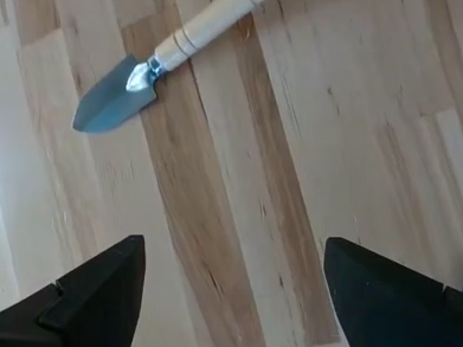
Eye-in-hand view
sideways move to the wooden-handled trowel = 2.5 inches left.
fingertip plane to the wooden-handled trowel = 6.7 inches.
the light wooden handle forward offset from fingertips along the approach axis = 5.7 inches.
